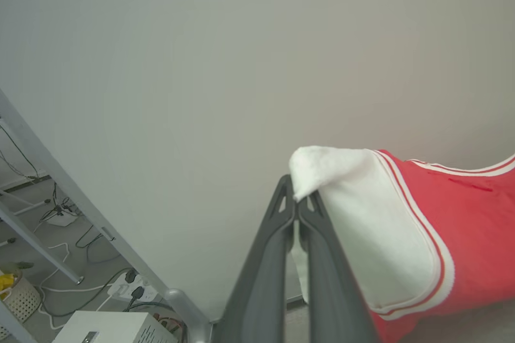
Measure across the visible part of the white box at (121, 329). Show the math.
Actual size ≈ 26.2 cm
Edges: (62, 329), (166, 329)
Size in pixels = 166 - 62 = 104 px
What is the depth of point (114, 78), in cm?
29.9
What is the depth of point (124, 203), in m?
0.387
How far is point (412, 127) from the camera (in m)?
0.388
